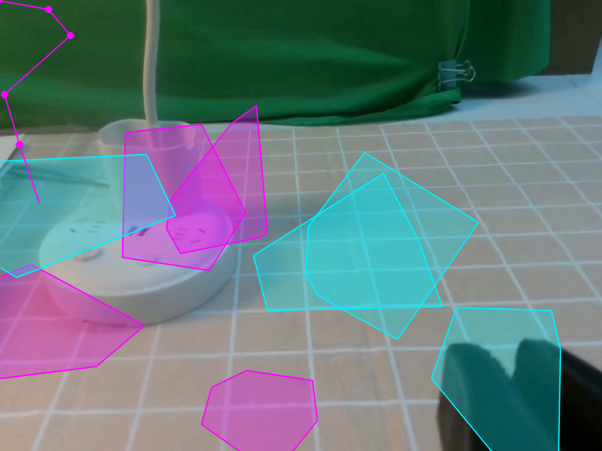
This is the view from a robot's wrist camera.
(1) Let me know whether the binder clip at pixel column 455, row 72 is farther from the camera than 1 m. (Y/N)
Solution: N
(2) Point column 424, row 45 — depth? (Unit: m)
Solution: 0.618 m
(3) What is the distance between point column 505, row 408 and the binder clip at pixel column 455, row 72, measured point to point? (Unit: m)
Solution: 0.586 m
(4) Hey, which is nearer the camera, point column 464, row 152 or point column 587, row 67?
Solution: point column 464, row 152
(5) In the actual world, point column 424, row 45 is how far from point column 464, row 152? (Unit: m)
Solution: 0.134 m
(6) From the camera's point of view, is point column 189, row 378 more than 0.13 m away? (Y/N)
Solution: Y
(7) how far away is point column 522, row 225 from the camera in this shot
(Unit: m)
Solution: 0.458 m
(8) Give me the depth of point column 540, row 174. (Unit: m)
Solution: 0.526 m
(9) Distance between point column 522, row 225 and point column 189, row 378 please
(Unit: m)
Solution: 0.287 m
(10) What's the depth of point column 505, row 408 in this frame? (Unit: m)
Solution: 0.093 m
